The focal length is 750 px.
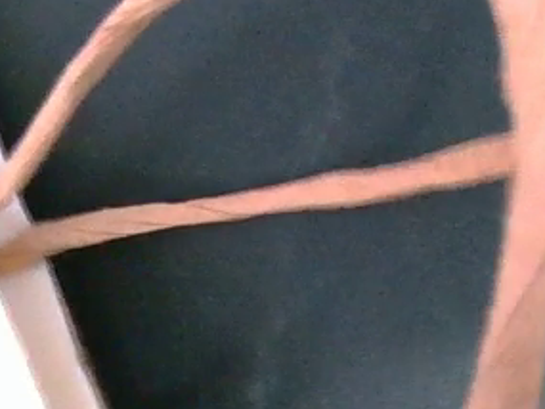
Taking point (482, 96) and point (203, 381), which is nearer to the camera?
point (482, 96)

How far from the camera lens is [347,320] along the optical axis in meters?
0.12

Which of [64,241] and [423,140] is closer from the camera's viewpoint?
[423,140]

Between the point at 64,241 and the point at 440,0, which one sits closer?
the point at 440,0

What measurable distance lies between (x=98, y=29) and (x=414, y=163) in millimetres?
55

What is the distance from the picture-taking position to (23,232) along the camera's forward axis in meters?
0.13

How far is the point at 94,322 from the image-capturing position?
0.464 ft

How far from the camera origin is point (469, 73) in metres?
0.11

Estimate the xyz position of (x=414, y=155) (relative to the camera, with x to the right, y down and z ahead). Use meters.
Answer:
(0.021, -0.007, 0.113)

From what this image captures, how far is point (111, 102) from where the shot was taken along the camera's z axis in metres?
0.13

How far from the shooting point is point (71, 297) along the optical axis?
0.467 feet

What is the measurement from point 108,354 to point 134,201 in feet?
0.10

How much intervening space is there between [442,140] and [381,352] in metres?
0.04

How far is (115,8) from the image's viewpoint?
0.13 m

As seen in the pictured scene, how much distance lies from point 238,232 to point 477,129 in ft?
0.14

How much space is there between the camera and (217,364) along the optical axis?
133 mm

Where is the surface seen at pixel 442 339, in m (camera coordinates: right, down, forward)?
(0.027, 0.021, 0.116)

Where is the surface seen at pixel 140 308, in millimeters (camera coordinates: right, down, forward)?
(-24, 19, 137)

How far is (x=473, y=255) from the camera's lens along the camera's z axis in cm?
11.2

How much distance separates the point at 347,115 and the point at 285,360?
0.04 meters
